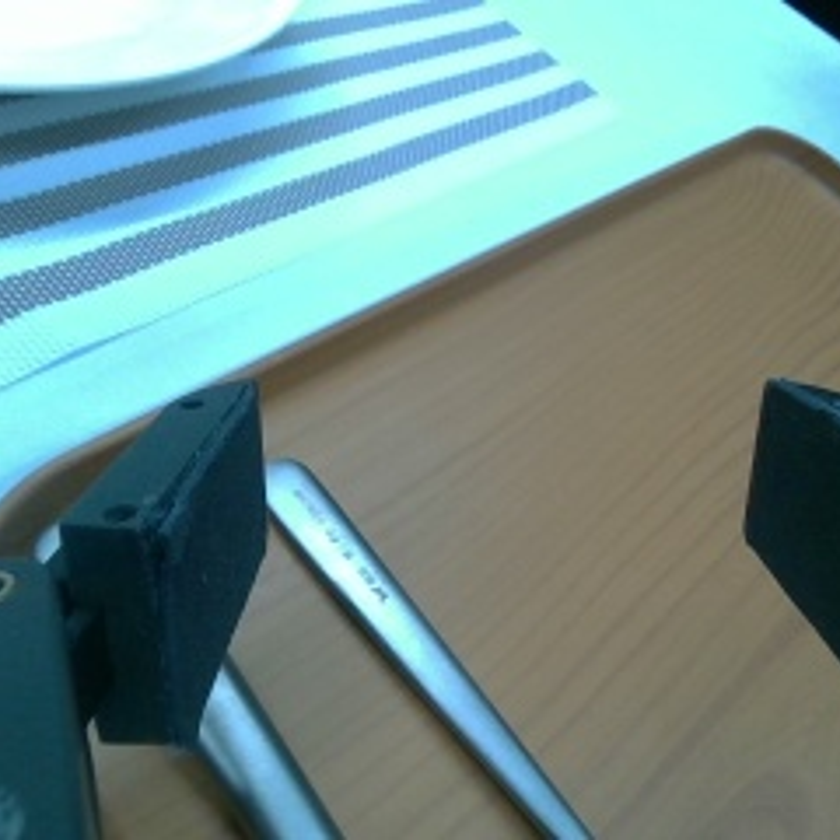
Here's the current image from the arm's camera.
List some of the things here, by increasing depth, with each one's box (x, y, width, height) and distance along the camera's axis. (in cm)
silver metal utensil: [200, 658, 140, 182], 12.5 cm
silver metal utensil: [266, 462, 326, 378], 16.0 cm

